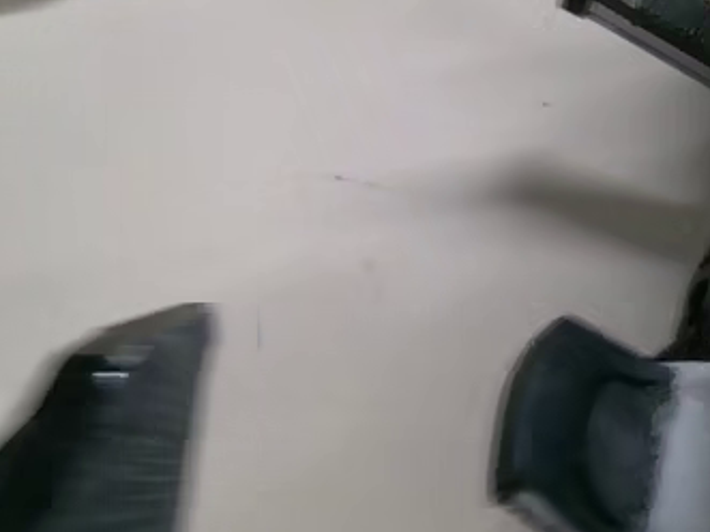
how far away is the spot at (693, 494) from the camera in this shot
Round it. Looks like 4 inches.
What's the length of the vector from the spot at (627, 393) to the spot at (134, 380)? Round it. roughly 2 inches
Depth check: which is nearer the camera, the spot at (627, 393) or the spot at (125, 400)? Closer: the spot at (125, 400)
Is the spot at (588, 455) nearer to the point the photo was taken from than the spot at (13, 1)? Yep
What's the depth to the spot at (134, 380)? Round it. It's 3 inches away.
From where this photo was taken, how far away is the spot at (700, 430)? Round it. Approximately 4 inches.
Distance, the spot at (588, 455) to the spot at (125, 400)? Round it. My estimate is 2 inches.
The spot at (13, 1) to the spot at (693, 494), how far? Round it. Estimated: 9 inches.
